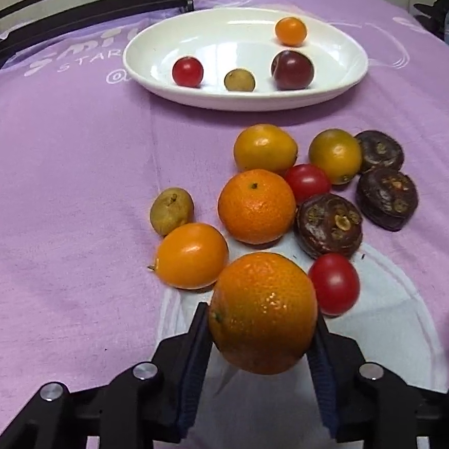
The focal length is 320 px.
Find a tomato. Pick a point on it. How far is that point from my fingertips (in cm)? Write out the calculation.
Where the fingertips would meet: at (256, 316), depth ≈ 13.1 cm
Tomato: at (334, 283), depth ≈ 15.1 cm
Forward = object depth - fingertip depth = 15.1 - 13.1 = 2.0 cm
Right of the fingertips ≈ 3.8 cm
Down from the fingertips ≈ -1.1 cm
Distance = √(forward² + right² + down²) = √(2.0² + 3.8² + (-1.1)²) = 4.4 cm
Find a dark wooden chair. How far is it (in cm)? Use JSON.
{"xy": [81, 14], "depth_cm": 33.7}
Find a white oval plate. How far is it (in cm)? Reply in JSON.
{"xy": [159, 51], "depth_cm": 30.9}
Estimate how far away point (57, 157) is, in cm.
22.2
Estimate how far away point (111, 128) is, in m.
0.242
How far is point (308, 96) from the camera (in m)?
0.228
